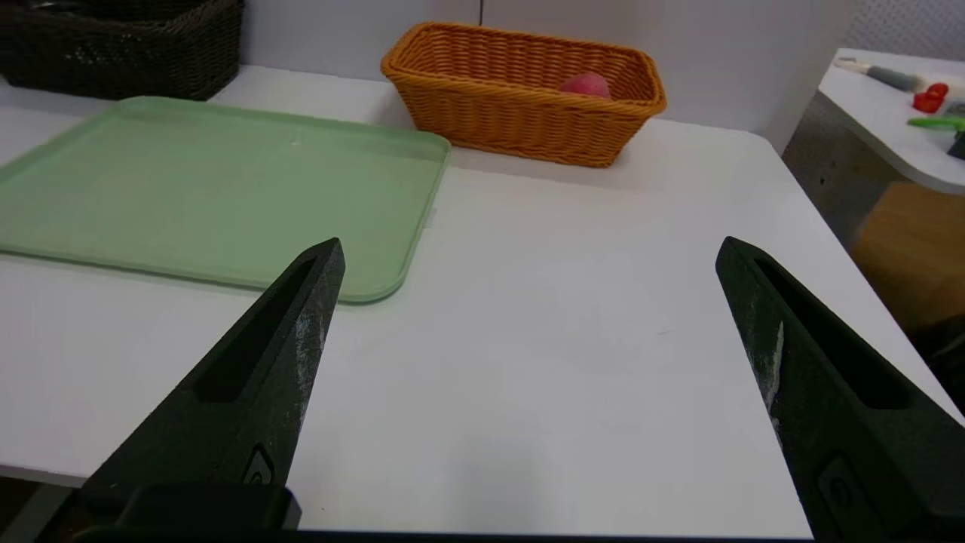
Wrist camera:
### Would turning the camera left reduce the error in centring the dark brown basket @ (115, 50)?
yes

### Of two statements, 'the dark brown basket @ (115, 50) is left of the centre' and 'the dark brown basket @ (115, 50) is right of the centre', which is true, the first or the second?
the first

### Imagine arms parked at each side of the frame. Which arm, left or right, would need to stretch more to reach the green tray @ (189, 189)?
right

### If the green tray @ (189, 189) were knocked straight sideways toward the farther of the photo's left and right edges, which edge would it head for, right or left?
right

